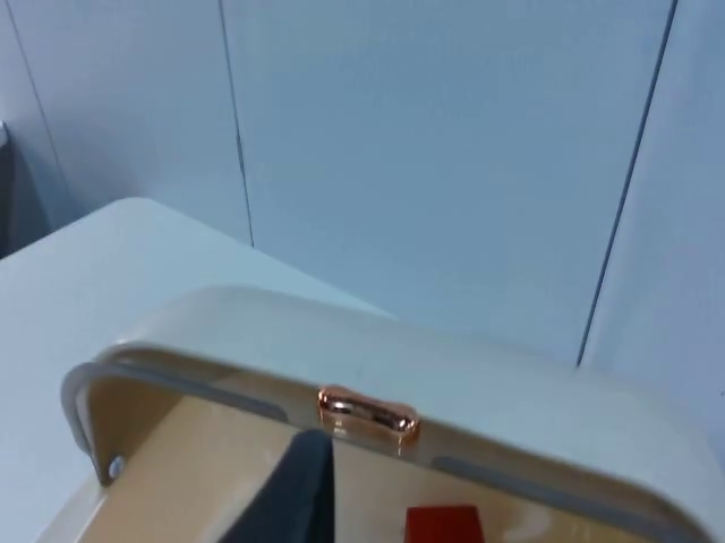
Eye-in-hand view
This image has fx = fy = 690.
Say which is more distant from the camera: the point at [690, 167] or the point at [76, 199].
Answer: The point at [76, 199] is further away.
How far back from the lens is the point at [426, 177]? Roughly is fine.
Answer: Maybe 61 cm.
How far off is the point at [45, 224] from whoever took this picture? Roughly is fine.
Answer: 116 cm, roughly.
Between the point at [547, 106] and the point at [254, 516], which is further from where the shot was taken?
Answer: the point at [547, 106]
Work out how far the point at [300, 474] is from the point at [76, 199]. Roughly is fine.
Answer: 105 cm
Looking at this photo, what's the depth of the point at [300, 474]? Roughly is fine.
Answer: Depth: 9 cm.
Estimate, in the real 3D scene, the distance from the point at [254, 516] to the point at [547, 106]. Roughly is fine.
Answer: Just about 48 cm.
